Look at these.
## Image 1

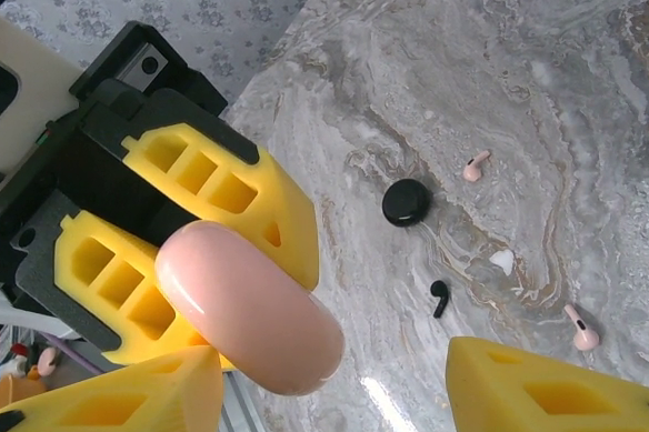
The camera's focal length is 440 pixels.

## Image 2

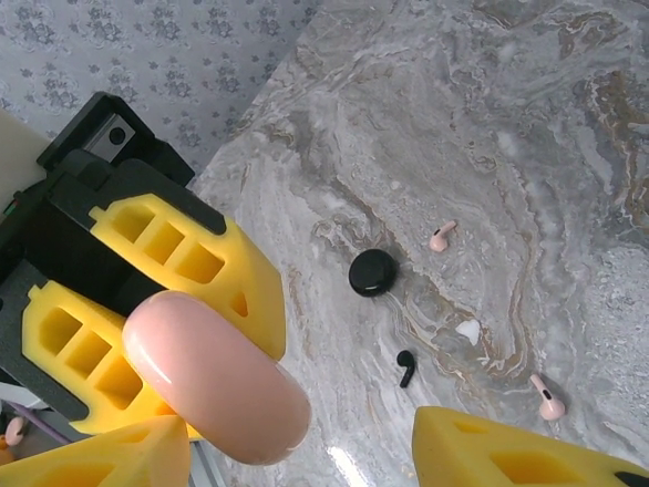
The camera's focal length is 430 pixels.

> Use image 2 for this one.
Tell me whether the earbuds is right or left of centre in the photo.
right
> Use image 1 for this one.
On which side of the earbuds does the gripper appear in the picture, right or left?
left
